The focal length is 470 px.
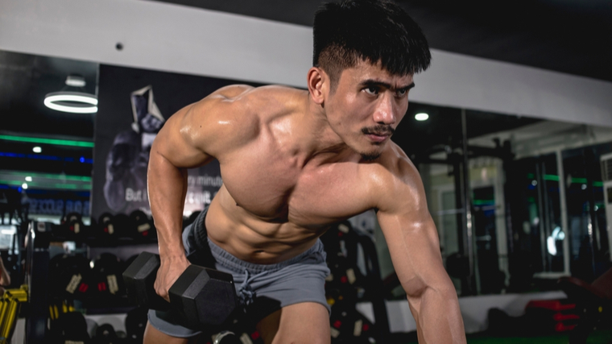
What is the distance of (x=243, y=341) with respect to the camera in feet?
9.48

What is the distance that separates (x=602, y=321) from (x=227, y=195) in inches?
133

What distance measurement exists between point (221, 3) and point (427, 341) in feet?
11.4

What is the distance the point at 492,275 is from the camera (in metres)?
5.00

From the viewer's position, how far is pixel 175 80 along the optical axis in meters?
3.89

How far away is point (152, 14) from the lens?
3.87 meters

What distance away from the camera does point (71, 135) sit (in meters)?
3.55

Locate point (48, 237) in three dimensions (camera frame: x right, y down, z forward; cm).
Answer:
(-148, 38, 271)

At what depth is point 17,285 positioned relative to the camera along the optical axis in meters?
3.28

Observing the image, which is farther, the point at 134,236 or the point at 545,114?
the point at 545,114

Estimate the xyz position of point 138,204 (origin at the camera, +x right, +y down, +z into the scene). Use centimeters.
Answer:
(-131, 25, 366)

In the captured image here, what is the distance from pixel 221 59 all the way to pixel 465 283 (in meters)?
3.29

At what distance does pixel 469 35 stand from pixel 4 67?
13.3ft

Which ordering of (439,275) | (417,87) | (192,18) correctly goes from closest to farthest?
(439,275)
(192,18)
(417,87)

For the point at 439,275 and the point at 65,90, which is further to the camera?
the point at 65,90

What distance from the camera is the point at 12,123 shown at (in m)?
3.42

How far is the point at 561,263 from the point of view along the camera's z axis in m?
5.52

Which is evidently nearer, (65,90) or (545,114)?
(65,90)

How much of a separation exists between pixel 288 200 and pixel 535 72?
4999 millimetres

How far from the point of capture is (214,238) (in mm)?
1846

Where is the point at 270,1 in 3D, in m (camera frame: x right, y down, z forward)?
(-0.31, -1.45, 3.99)

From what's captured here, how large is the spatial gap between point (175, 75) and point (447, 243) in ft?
11.0

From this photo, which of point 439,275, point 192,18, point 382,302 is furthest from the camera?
point 192,18
